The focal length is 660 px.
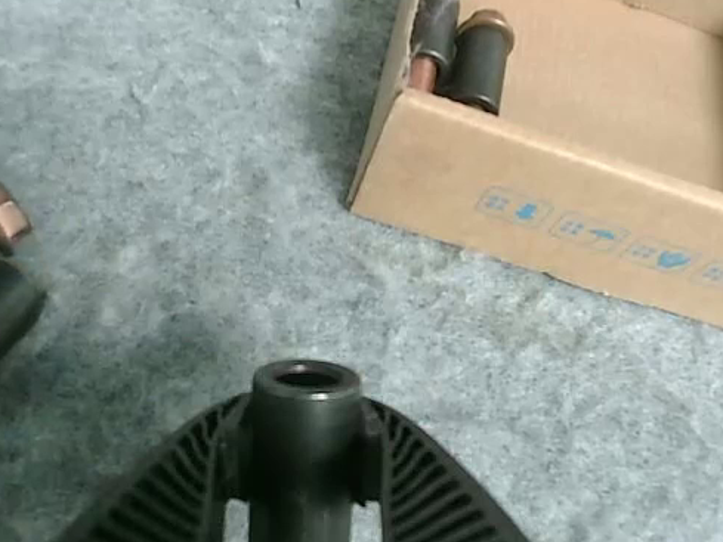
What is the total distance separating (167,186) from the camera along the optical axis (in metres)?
0.197

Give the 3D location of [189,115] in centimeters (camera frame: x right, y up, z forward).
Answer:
(-5.4, 4.9, 21.1)

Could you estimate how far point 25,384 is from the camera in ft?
0.526

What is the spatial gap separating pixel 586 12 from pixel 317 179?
155 millimetres

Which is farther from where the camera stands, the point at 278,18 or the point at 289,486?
the point at 278,18

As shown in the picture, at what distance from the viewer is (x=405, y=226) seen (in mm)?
210

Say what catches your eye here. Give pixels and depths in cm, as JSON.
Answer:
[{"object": "black sleeve", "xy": [299, 501], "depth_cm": 11.3}]

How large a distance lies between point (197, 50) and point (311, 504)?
166 millimetres

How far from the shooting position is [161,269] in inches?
7.24

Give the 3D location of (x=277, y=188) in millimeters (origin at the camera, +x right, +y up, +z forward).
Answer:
(-26, 26, 207)

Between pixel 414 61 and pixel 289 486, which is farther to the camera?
pixel 414 61

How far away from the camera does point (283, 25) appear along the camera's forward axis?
9.46 inches

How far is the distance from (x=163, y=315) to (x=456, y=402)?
3.33 inches

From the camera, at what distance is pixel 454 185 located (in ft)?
0.615

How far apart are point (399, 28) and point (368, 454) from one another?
5.80 inches

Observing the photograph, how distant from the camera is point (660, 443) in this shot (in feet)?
0.655

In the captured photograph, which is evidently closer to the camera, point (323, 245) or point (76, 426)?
point (76, 426)

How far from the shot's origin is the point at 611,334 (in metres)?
0.214
